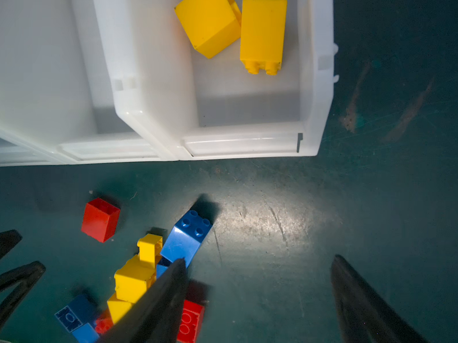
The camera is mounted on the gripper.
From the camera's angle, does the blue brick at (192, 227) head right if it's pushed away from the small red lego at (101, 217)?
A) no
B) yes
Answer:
B)
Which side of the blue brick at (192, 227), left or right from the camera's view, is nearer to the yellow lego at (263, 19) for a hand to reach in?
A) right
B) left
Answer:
A)
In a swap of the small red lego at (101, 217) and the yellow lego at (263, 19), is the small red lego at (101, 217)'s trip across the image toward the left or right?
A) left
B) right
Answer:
B)
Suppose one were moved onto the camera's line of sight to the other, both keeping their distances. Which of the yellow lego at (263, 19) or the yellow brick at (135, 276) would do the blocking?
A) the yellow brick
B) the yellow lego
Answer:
B)
